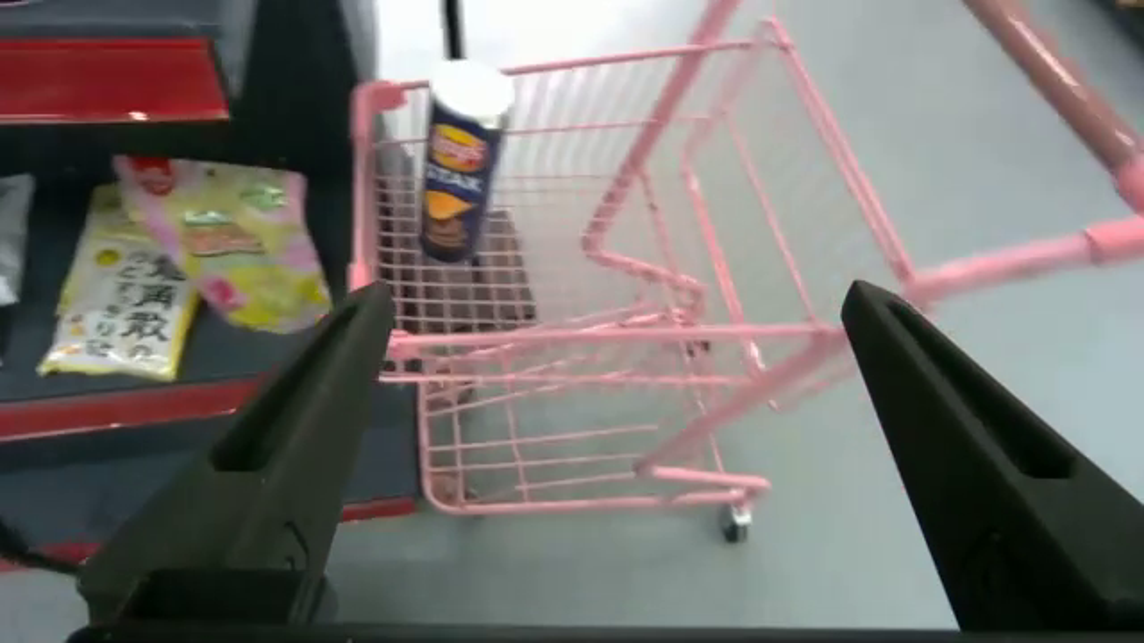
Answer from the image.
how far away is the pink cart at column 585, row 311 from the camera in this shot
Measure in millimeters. It's roughly 1363 mm from the lens.
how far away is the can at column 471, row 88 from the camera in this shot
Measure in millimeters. It's roughly 475 mm from the lens.
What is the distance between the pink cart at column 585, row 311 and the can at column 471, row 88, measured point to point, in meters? The distance is about 0.911 m.
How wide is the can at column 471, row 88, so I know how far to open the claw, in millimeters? I'd estimate 61 mm.
